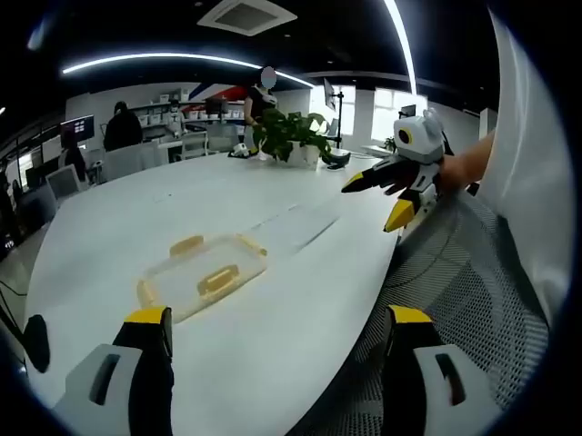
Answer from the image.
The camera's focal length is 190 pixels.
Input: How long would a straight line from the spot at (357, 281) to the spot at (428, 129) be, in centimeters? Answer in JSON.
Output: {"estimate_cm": 25.4}
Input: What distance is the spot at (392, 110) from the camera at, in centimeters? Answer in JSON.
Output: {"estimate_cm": 436.5}
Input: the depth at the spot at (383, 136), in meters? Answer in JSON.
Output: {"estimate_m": 4.744}
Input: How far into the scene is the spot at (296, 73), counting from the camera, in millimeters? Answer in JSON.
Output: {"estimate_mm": 4729}
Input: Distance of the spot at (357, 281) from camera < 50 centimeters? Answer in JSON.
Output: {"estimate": true}
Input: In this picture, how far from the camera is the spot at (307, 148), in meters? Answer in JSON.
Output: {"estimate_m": 0.848}
